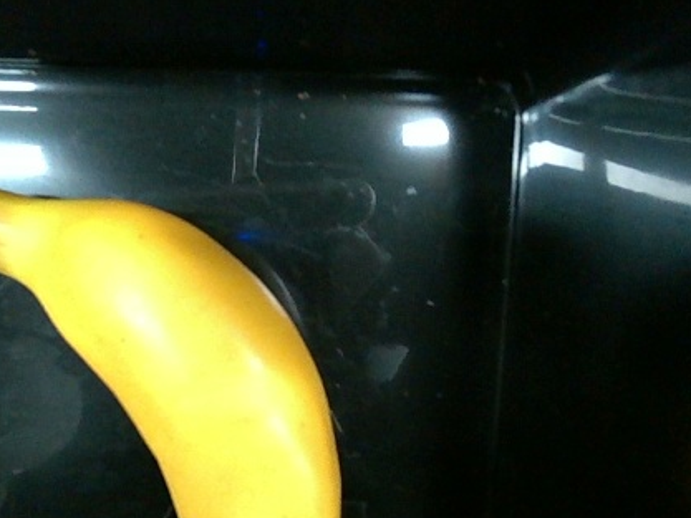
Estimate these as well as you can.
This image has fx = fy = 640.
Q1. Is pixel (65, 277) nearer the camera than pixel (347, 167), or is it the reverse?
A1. pixel (65, 277)

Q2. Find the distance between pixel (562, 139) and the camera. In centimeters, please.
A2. 15.1 cm

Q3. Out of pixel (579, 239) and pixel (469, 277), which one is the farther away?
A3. pixel (469, 277)

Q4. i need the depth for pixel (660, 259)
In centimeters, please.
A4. 11.7 cm

